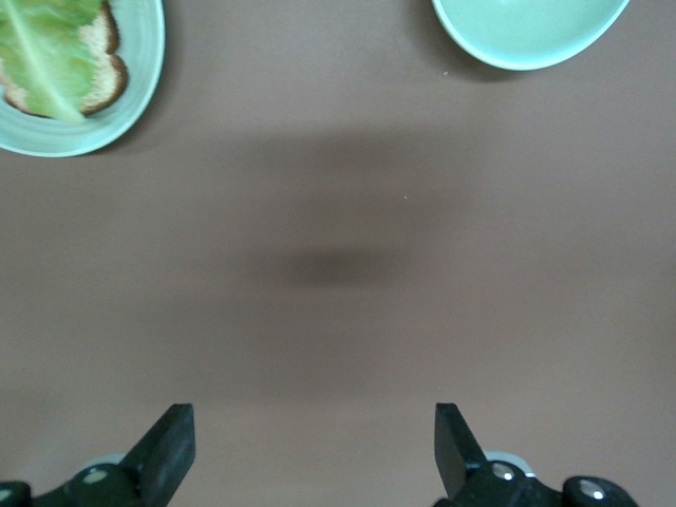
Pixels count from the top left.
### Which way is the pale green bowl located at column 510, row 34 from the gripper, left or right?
I'm going with right.

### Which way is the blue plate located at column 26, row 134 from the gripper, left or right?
I'm going with left.

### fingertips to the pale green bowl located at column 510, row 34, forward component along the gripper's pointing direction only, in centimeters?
Around 14.7 cm to go.

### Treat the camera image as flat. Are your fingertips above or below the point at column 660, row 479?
In the camera image, the fingertips are above the point at column 660, row 479.

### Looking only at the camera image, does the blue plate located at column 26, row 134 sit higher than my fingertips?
Yes.

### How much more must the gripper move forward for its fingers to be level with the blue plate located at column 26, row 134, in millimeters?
Estimated 166 mm.

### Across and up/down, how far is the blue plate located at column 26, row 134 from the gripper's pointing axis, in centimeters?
Go 23.6 cm to the left and 14.5 cm up.

